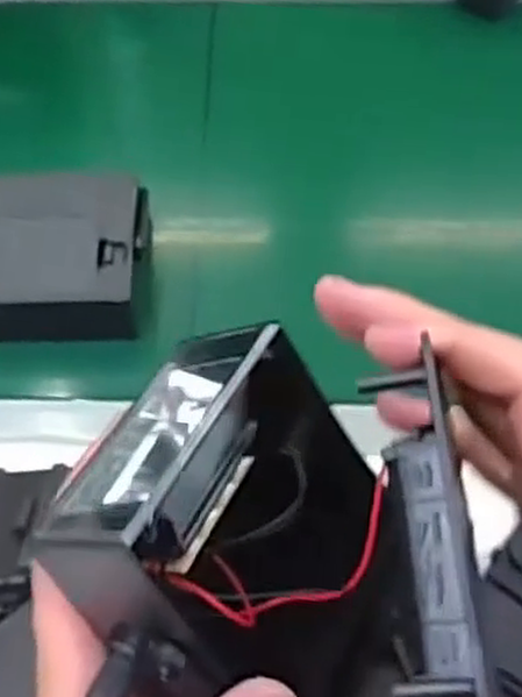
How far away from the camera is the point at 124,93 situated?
2.296ft

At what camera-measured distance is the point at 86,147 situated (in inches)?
28.42

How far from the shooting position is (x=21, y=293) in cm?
42.2

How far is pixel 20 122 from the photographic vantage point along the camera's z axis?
689 mm

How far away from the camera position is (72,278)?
0.431 metres

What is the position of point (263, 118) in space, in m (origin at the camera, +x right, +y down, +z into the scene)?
(0.002, -0.286, 1.068)

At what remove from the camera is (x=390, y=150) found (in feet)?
4.175

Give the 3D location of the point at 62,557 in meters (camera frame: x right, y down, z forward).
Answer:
(-0.054, 0.055, 0.245)

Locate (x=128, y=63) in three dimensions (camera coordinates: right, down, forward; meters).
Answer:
(-0.106, -0.227, 0.678)

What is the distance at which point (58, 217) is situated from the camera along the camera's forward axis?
0.450 meters

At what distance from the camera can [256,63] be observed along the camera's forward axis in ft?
3.348

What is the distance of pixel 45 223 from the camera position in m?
0.448
